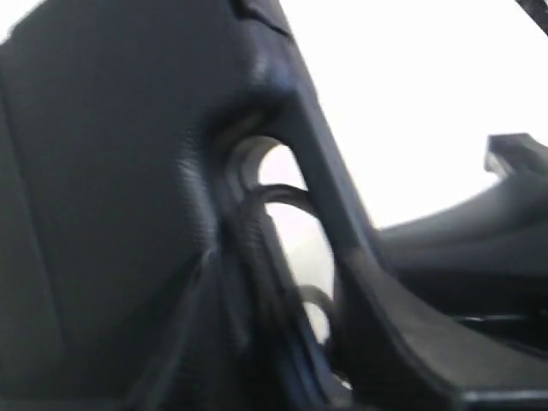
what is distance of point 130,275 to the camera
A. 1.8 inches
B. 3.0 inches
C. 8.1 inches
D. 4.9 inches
D. 4.9 inches
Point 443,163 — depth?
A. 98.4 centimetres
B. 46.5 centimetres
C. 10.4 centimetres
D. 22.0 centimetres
B. 46.5 centimetres
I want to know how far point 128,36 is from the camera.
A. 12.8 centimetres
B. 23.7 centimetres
A. 12.8 centimetres
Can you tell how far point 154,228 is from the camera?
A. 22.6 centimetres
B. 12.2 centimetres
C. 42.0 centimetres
B. 12.2 centimetres
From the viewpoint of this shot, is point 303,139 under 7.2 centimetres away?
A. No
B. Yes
A. No
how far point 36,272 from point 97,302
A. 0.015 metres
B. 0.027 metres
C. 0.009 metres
B. 0.027 metres
